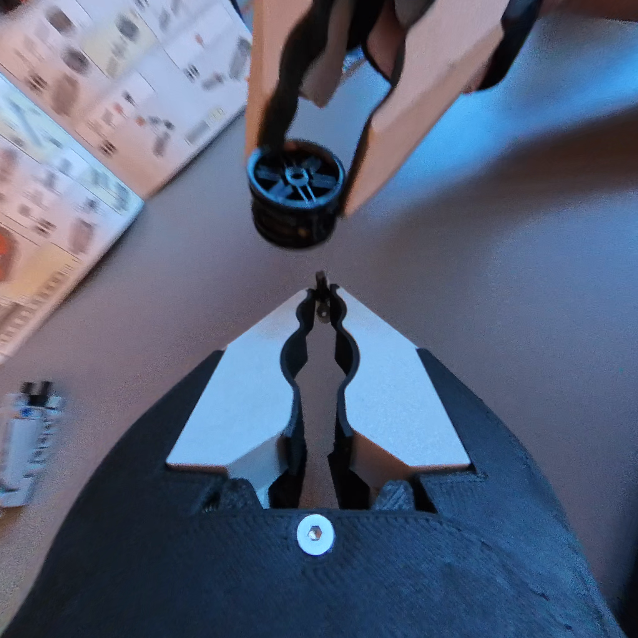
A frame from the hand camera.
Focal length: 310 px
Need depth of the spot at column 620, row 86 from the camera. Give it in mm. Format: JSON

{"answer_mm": 194}

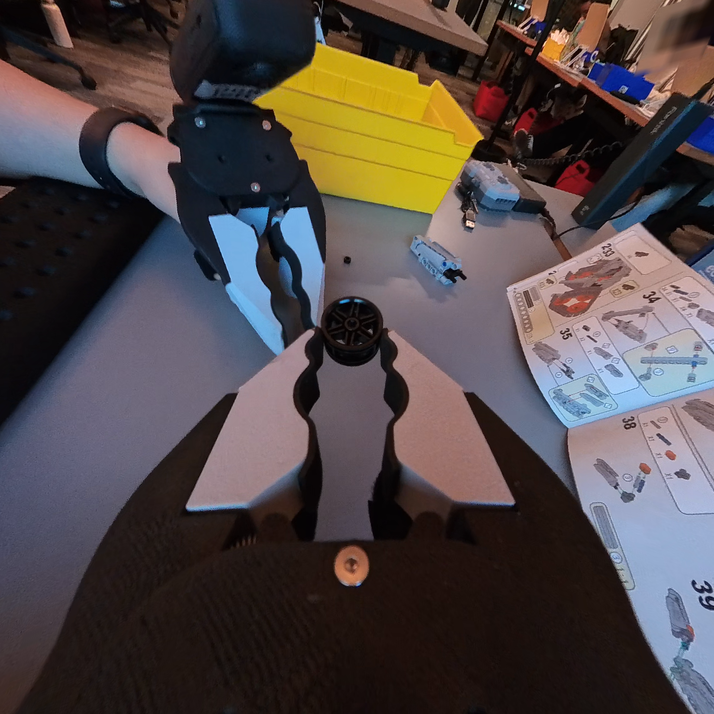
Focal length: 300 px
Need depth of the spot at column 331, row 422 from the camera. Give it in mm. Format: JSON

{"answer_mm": 211}

